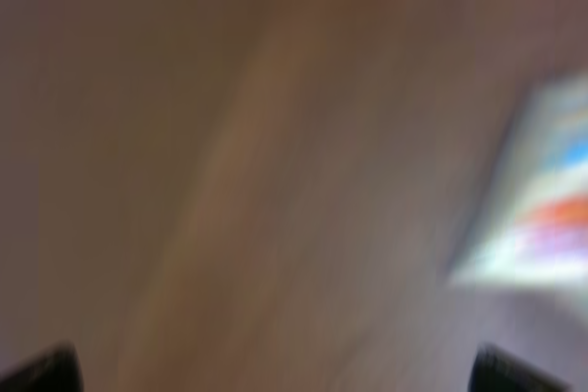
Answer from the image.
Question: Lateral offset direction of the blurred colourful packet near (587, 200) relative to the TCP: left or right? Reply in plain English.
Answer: Relative to my fingers, the blurred colourful packet near (587, 200) is on my right.

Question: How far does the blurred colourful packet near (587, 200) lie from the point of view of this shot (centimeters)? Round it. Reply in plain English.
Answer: The camera's distance to the blurred colourful packet near (587, 200) comes out to 23 centimetres.

